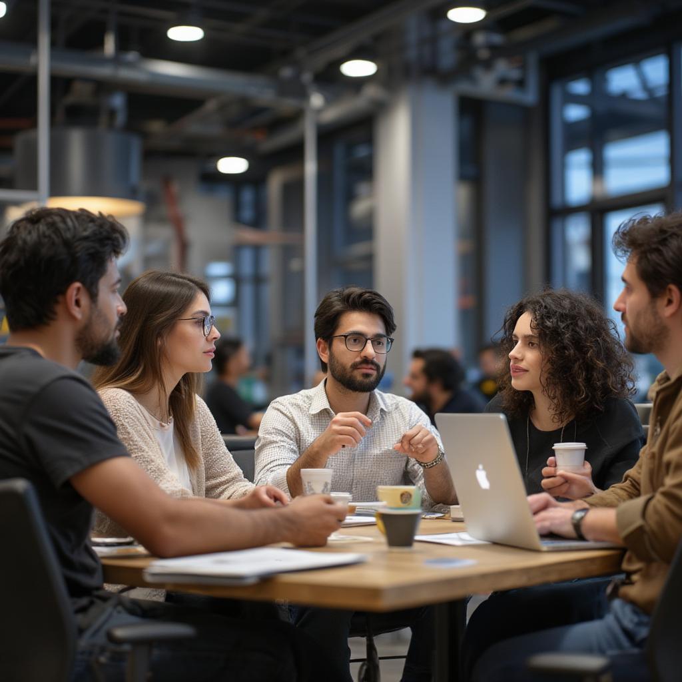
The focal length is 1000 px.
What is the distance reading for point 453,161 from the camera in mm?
9133

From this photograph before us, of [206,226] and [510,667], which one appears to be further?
[206,226]

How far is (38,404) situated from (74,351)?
287 millimetres

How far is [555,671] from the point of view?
150 centimetres

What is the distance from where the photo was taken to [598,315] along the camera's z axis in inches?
119

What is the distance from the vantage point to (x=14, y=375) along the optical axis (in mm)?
1829

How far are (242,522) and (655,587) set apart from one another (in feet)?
2.59

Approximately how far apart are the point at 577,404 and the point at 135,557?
138 cm

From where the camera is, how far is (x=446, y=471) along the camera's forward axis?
9.39 feet

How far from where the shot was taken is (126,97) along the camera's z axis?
335 inches

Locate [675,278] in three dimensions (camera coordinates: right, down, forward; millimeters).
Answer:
(695, -131, 2078)

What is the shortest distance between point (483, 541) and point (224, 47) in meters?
7.90

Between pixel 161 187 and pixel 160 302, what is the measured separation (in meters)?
6.57

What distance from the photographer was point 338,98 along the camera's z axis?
30.3ft

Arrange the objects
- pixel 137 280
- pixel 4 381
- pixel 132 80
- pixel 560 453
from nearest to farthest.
pixel 4 381 → pixel 560 453 → pixel 137 280 → pixel 132 80

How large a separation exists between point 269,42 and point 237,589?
26.1 ft

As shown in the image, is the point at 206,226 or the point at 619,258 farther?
the point at 206,226

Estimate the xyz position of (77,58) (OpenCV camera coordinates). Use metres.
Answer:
(-2.07, -2.22, 7.87)

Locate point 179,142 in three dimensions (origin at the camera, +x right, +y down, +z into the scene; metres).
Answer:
(-1.49, -1.84, 9.23)

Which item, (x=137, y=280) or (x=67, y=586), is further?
(x=137, y=280)

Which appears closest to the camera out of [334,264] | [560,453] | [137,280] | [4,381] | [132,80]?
[4,381]

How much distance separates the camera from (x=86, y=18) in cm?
830

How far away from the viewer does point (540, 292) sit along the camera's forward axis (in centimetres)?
310
